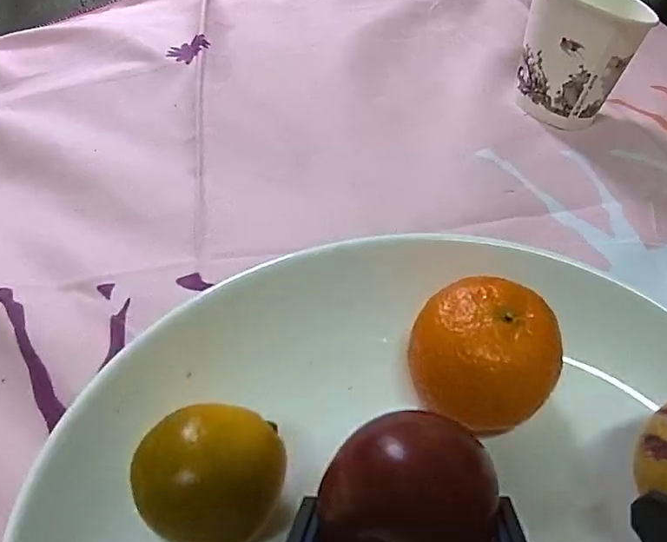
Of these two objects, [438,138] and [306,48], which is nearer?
[438,138]

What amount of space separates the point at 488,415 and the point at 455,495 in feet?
0.156

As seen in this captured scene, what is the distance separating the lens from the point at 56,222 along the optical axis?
0.775 feet

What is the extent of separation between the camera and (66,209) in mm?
243

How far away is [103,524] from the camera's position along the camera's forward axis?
127 mm

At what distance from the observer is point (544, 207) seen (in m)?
0.237

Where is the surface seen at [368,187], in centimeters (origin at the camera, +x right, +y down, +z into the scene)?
(1.6, -3.9, 24.6)

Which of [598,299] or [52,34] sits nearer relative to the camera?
[598,299]

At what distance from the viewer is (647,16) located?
238mm

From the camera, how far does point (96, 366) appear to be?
0.593ft

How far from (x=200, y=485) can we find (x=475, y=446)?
6.5cm

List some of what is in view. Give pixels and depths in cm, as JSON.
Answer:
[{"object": "white oval plate", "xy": [56, 482], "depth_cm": 12.4}, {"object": "dark red round plum", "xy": [408, 501], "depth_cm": 9.3}, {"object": "orange tangerine", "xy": [485, 355], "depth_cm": 13.7}, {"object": "greenish-yellow citrus", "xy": [206, 475], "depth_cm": 11.8}]

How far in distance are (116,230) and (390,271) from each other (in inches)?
5.22

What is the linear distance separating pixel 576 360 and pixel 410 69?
0.221 metres

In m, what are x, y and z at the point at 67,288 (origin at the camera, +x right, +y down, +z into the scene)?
(-0.113, 0.003, 0.206)

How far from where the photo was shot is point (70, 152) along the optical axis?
27.2cm

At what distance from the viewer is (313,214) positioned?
0.769 feet

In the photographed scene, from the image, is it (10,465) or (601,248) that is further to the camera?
(601,248)
